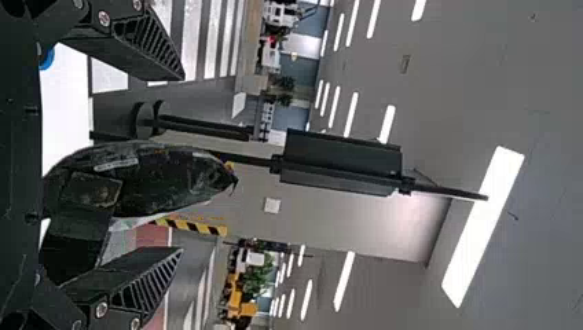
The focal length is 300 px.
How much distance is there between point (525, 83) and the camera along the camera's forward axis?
1915 mm

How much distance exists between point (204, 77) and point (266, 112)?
275.90 inches

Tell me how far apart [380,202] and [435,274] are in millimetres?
802

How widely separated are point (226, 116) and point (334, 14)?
266.89 inches

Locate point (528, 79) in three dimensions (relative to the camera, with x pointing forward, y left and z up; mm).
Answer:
(1904, -1528, 545)

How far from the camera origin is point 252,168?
2373mm

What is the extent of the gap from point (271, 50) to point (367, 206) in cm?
628.0

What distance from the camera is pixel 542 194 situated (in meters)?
1.673

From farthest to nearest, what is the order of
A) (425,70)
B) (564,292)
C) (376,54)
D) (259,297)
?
(259,297), (376,54), (425,70), (564,292)

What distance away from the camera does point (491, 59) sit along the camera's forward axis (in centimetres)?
227.6

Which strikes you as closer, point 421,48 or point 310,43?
point 421,48

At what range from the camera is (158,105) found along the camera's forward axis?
2416 mm

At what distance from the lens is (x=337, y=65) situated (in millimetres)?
8679

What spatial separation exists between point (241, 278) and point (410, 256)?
711.8cm

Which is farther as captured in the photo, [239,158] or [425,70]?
[425,70]

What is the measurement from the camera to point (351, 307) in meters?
4.445

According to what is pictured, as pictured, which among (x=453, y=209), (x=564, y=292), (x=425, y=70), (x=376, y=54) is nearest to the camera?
(x=564, y=292)

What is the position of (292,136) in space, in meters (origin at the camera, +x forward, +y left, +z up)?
(1.719, 0.000, 0.153)

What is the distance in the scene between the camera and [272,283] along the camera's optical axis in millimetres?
9057

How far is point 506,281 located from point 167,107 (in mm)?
2844

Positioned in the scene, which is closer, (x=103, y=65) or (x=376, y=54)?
(x=103, y=65)

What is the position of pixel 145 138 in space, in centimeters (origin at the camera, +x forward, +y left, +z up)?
(228.5, 113.3, 19.4)

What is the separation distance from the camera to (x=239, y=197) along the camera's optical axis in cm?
244.4
